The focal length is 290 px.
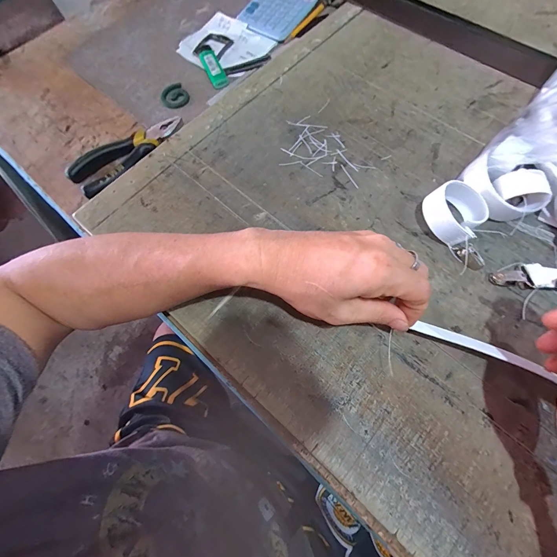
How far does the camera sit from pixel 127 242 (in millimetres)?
242

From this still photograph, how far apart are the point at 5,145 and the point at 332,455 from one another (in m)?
0.546

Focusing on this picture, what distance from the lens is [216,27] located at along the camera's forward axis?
0.465 meters

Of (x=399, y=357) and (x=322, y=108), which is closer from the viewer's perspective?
(x=399, y=357)

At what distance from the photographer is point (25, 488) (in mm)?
207

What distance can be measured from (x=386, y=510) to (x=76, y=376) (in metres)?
1.234

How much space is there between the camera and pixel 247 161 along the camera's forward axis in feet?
1.130

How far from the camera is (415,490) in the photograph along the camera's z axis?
0.735ft

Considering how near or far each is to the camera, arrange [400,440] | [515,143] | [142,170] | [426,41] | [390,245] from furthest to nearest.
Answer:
[426,41]
[142,170]
[515,143]
[400,440]
[390,245]

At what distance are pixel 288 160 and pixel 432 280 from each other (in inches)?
8.23

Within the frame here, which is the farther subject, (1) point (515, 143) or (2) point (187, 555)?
(1) point (515, 143)

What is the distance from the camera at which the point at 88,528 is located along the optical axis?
0.221 m

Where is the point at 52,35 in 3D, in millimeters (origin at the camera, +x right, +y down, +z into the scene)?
(-401, -433, 508)

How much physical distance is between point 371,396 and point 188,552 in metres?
0.203

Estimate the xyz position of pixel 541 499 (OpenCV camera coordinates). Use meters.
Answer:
(0.201, 0.169, 0.218)

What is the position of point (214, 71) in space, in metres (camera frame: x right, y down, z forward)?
(-0.093, -0.302, 0.416)

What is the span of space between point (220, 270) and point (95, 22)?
0.575 meters

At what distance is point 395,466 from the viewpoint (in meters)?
0.230

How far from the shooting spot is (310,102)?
37.4 centimetres

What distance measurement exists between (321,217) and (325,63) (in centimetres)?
24.8

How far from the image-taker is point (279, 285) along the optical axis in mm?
215

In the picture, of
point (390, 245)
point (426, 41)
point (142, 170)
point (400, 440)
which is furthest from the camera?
point (426, 41)
